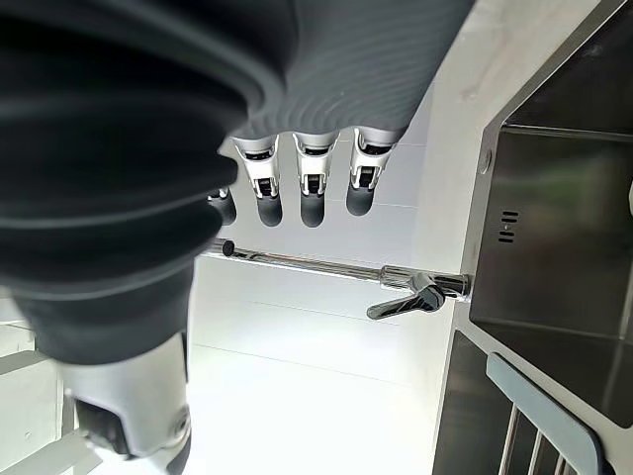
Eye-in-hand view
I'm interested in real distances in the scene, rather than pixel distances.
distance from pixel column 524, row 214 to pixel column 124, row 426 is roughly 548 millimeters
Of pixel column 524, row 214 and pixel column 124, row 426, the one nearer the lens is pixel column 124, row 426.
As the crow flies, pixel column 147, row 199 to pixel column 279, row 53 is 43 millimeters.
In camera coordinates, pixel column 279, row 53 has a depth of 69 millimeters.
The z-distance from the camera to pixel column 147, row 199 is 56 millimeters.
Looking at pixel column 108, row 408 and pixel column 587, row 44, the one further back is pixel column 587, row 44.
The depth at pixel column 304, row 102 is 94 millimeters.
